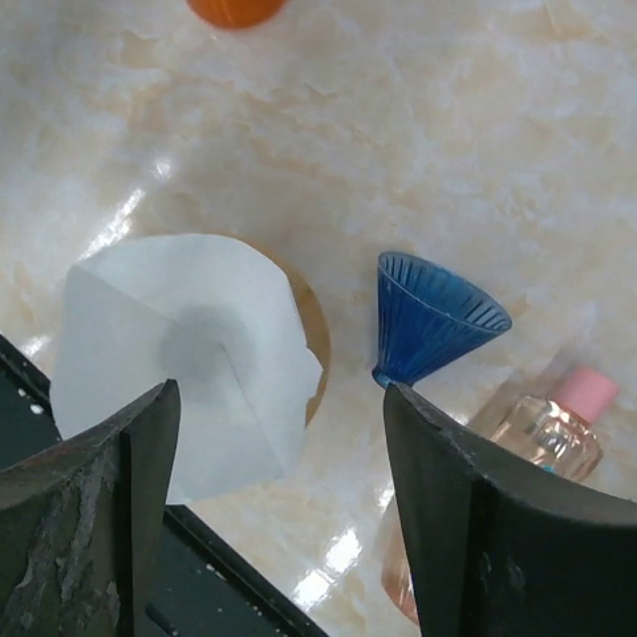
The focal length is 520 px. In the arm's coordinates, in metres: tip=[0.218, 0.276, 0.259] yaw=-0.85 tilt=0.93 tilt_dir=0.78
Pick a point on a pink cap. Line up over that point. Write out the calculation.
Pink cap: at (588, 392)
Spot straight below the gripper: (313, 368)
Error right in the image ≈ 0.182 m
Error up in the image ≈ -0.013 m
Image right, in the arm's axes = (cos(yaw), sin(yaw)) = (cos(-0.85), sin(-0.85)) = (0.660, -0.751)
Image up, in the arm's axes = (-sin(yaw), cos(yaw)) = (0.751, 0.660)
Move = error right × image right + error up × image up = 0.182 × (0.660, -0.751) + (-0.013) × (0.751, 0.660) = (0.110, -0.145) m
Target = tip + move = (0.218, 0.276) + (0.110, -0.145) = (0.328, 0.131) m
Length of the move = √(0.110² + (-0.145)²) = 0.182 m
Lined up before moving (within 0.02 m)? 0.182 ≥ 0.02, so no
